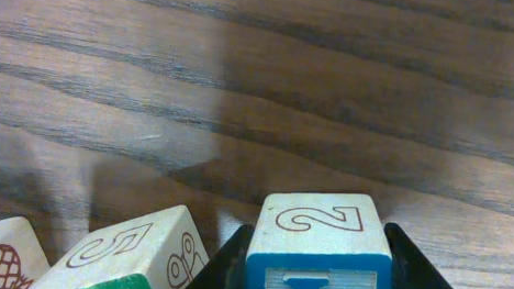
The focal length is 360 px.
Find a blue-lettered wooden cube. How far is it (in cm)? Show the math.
Position in the image: (320, 255)
Opposite edges: (247, 255), (390, 255)
Size in pixels = 390 − 247 = 143 px
Real size ≈ 2.9 cm
Depth = focal length × real size / size in pixels = 360 × 2.9 / 143 = 7.3 cm
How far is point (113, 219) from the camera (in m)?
0.100
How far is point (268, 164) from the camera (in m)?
0.099
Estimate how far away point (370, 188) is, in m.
0.102
